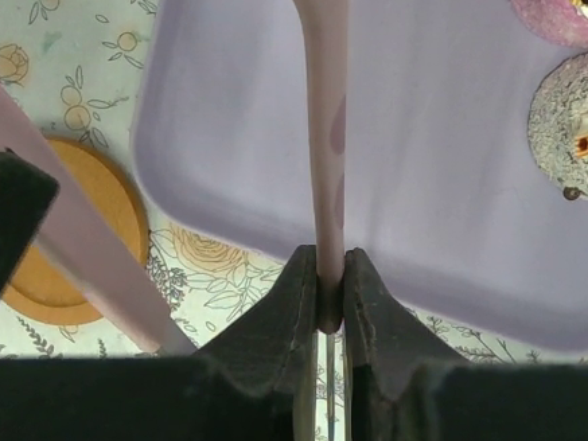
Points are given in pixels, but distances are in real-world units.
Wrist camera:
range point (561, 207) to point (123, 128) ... 7.4 in
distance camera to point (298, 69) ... 9.2 in
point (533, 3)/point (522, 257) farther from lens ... point (522, 257)
